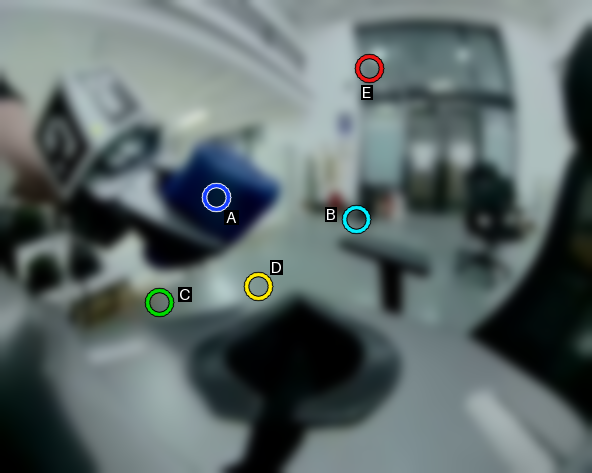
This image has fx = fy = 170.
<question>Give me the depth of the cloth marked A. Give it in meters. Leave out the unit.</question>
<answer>0.13</answer>
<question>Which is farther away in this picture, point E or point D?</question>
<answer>point E</answer>
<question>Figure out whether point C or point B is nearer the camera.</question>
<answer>point C</answer>
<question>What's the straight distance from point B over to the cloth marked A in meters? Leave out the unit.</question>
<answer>3.25</answer>
